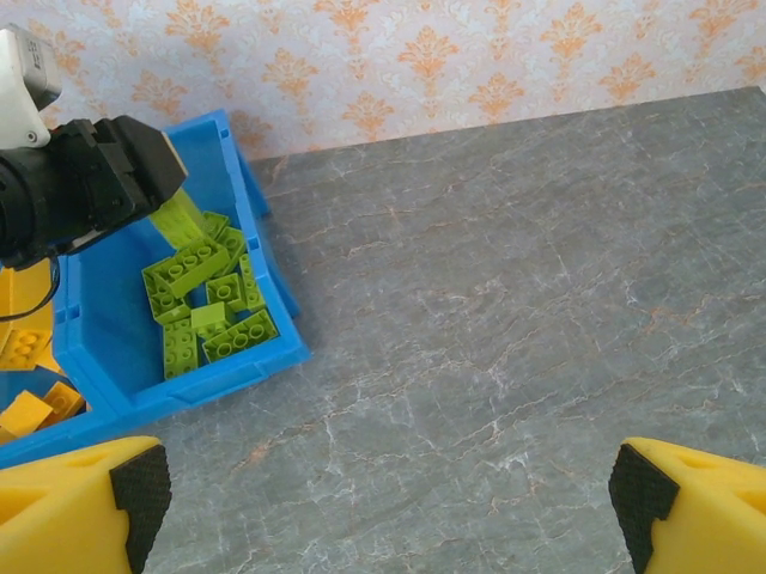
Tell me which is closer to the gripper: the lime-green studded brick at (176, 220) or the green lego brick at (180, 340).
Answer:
lime-green studded brick
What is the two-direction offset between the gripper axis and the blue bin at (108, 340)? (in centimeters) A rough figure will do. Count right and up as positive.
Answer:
(-22, -13)
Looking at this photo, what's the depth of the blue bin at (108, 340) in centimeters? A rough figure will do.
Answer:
37
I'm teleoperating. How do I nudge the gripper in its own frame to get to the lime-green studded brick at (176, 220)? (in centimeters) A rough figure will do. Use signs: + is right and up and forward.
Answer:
(-17, -4, 28)
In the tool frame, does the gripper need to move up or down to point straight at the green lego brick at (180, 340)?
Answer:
down
